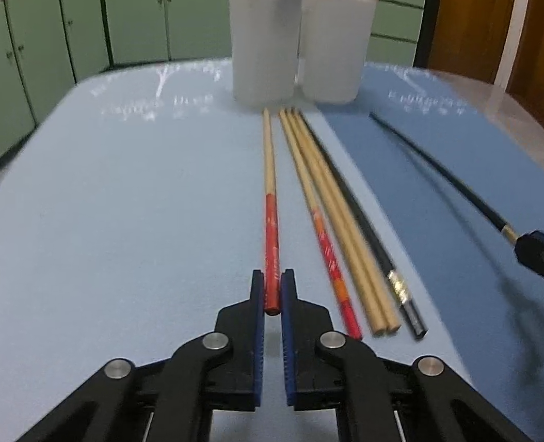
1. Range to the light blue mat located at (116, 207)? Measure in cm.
20.2 centimetres.
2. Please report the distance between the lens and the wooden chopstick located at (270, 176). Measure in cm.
22.2 centimetres.
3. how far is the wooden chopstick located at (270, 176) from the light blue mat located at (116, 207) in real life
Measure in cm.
11.1 centimetres.
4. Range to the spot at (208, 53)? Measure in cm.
176.6 centimetres.
